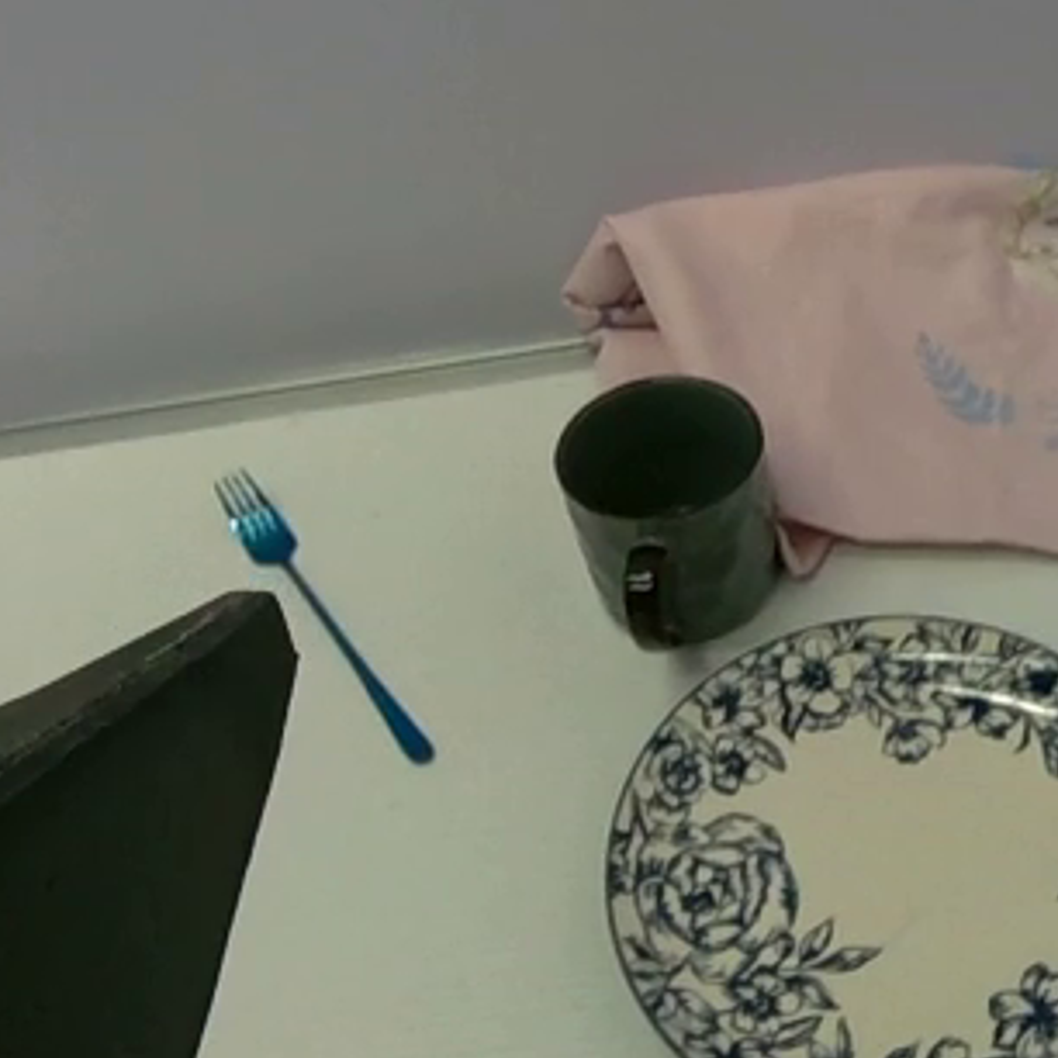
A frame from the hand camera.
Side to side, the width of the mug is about 82 mm.
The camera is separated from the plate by 502 mm.
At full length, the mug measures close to 117 mm.
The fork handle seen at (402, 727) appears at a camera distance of 591 mm.
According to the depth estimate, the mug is 616 mm from the camera.
